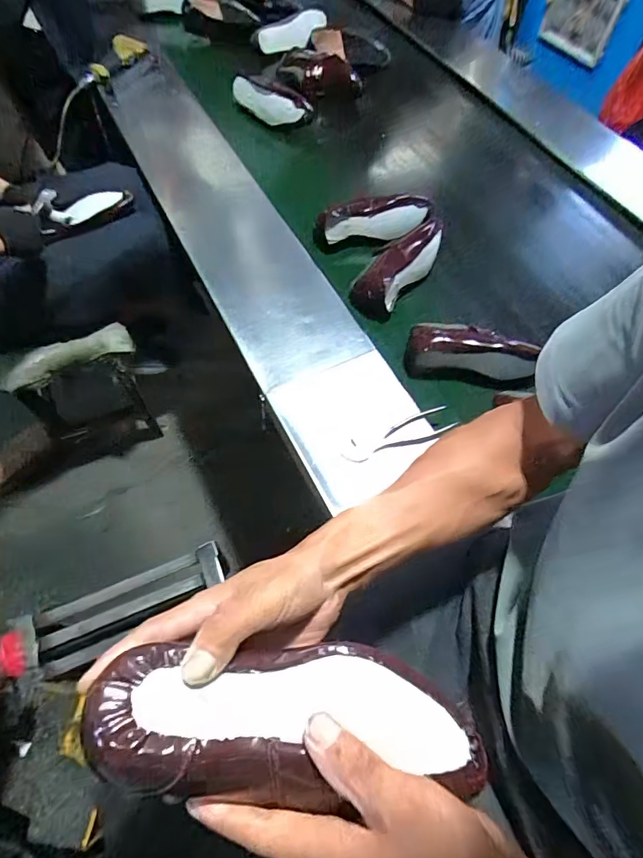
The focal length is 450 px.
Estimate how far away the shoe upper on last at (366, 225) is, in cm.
100.0
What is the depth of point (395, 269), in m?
0.90
